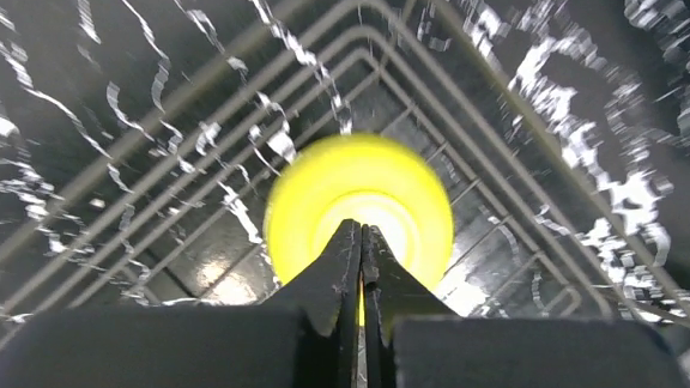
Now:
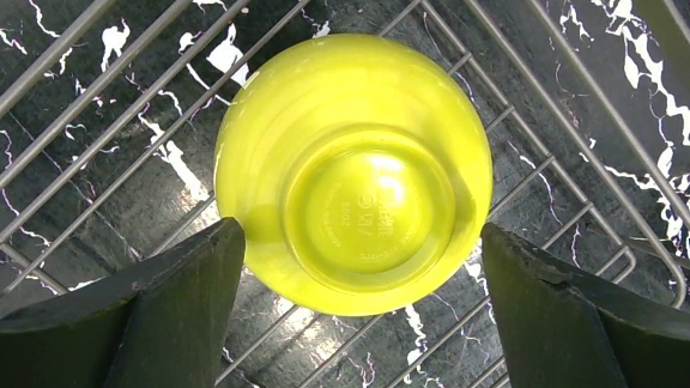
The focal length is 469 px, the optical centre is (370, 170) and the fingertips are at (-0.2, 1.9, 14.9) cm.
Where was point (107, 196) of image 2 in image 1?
[193, 239]
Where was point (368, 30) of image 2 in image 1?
[378, 127]
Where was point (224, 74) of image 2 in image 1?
[279, 155]
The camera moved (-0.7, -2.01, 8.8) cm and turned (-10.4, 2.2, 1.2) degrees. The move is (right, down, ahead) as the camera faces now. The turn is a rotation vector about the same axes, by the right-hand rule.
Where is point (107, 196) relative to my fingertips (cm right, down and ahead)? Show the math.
Same point in image 1: (193, 239)
Lens distortion: small
Without the rotation = (193, 239) rotated by (10.4, -2.2, -1.2) degrees = (175, 158)
Disparity in x = 175 − 107 = 68 px
Pixels from centre = 175 − 370 = -195 px
Depth = (focal length × move right − pixels from centre × move ahead) / disparity = (469 × (-0.7) − (-195) × 8.8) / 68 = (-328.3 − (-1716)) / 68 = 1387.7 / 68 = 20.4 cm
Right of the camera ≈ -11.6 cm
Down from the camera ≈ 1.1 cm
Offset = (right, down, depth) − fingertips = (-11.6, 1.1, 20.4) − (-0.2, 1.9, 14.9) = (-11.4, -0.8, 5.5) cm
Is that point where the fingertips would close? no
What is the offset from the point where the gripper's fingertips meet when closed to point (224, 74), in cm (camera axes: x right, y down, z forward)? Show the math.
Same point in image 1: (279, 155)
Lens distortion: small
Without the rotation = (279, 155) rotated by (10.4, -2.2, -1.2) degrees = (257, 70)
Disparity in x = 257 − 224 = 33 px
Pixels from centre = 257 − 370 = -113 px
Depth = (focal length × move right − pixels from centre × move ahead) / disparity = (469 × (-0.7) − (-113) × 8.8) / 33 = (-328.3 − (-994.4)) / 33 = 666.1 / 33 = 20.2 cm
Right of the camera = (x − centre x) × depth / focal length = (224 − 370) × 20.2 / 469 = -6.3 cm
Down from the camera = (y − centre y) × depth / focal length = (74 − 170) × 20.2 / 469 = -4.1 cm
Offset = (right, down, depth) − fingertips = (-6.3, -4.1, 20.2) − (-0.2, 1.9, 14.9) = (-6.1, -6.0, 5.3) cm
Is that point where the fingertips would close? no
